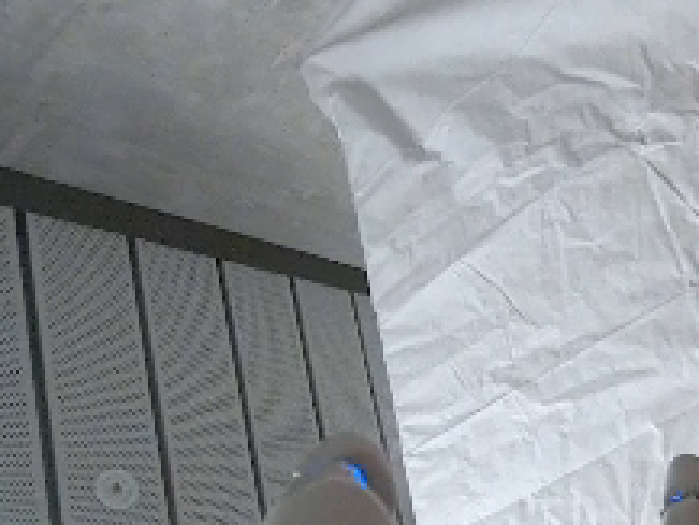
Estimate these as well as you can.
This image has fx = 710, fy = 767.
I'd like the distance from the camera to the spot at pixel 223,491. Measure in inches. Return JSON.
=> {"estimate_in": 67}
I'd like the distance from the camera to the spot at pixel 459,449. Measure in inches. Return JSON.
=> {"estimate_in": 38}
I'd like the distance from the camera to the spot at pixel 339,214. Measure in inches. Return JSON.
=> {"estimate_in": 82}
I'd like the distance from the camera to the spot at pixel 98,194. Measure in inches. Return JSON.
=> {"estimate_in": 75}
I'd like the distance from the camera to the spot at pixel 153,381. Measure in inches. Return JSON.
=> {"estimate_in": 69}
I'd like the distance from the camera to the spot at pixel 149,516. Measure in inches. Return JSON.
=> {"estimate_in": 63}
